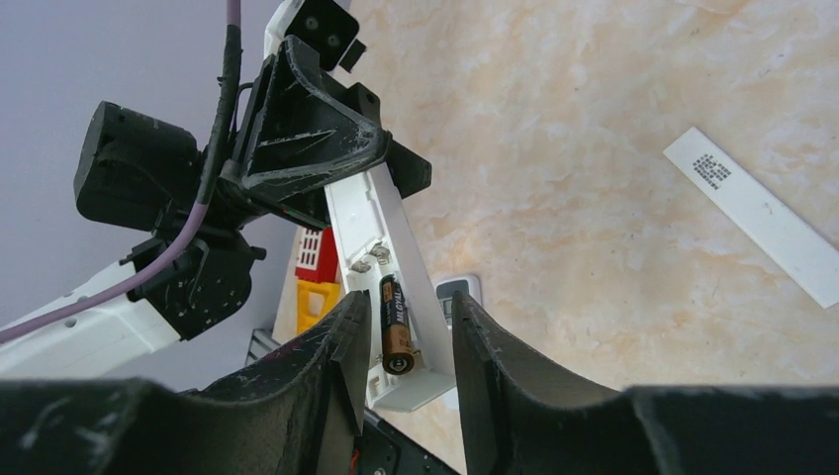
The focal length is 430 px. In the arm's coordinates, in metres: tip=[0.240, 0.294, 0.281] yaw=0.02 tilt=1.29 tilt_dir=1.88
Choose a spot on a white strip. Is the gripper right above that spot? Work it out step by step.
White strip: pixel (788, 239)
Going straight down, the gripper lands at: (412, 300)
Error right in the image ≈ 0.096 m
Error up in the image ≈ 0.061 m
Image right, in the arm's axes = (cos(yaw), sin(yaw)) = (cos(0.02), sin(0.02)) = (1.000, 0.020)
Image up, in the arm's axes = (-sin(yaw), cos(yaw)) = (-0.020, 1.000)
Move = error right × image right + error up × image up = 0.096 × (1.000, 0.020) + 0.061 × (-0.020, 1.000) = (0.095, 0.063) m
Goal = tip + move = (0.240, 0.294) + (0.095, 0.063) = (0.335, 0.357) m
Length of the move = √(0.095² + 0.063²) = 0.114 m
Lined up (within 0.02 m)? 0.114 ≥ 0.02, so no
